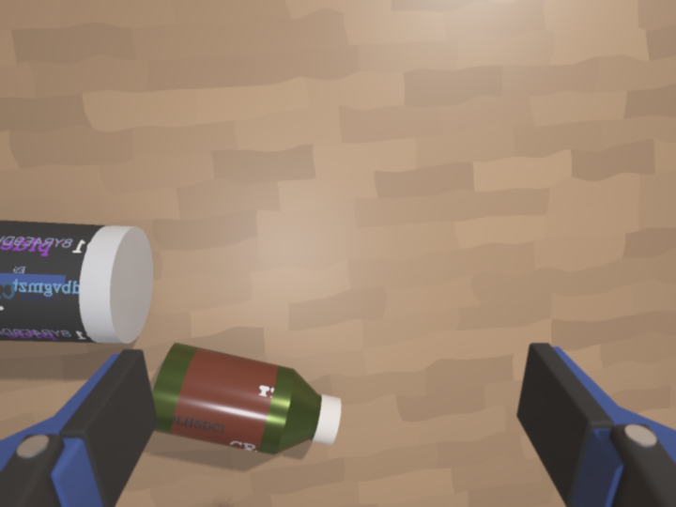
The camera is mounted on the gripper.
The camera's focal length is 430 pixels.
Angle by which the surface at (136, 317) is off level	90 degrees
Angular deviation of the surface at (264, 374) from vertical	20 degrees
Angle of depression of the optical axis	81 degrees
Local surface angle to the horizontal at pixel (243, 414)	12 degrees
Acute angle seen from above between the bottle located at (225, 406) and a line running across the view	15 degrees
